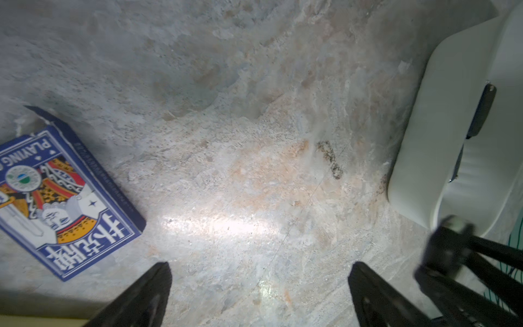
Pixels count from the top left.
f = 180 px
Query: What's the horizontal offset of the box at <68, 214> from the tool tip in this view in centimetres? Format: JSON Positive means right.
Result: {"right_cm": -12.8}
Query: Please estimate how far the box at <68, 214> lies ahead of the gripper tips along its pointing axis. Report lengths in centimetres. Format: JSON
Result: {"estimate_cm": 3.4}
